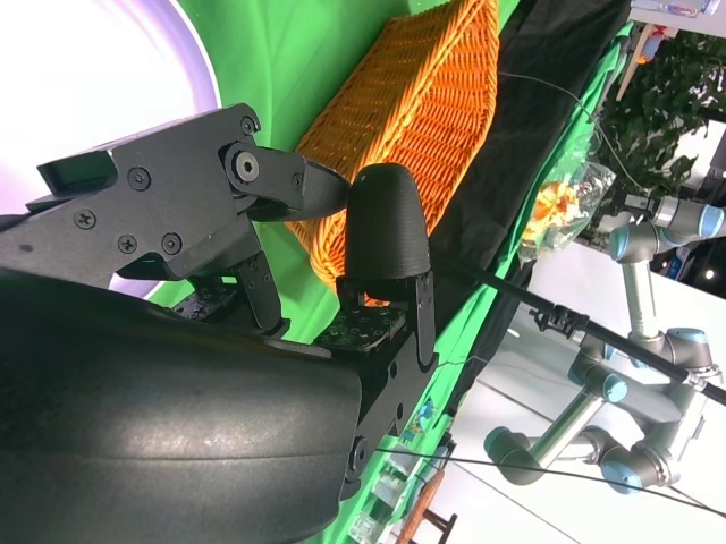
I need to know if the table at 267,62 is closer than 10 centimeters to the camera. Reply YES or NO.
NO
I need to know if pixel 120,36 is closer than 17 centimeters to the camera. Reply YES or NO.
NO
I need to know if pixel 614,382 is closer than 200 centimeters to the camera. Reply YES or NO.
YES
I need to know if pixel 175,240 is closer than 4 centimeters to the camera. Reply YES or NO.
NO
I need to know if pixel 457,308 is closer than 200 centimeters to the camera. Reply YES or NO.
YES
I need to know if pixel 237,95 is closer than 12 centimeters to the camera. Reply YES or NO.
NO
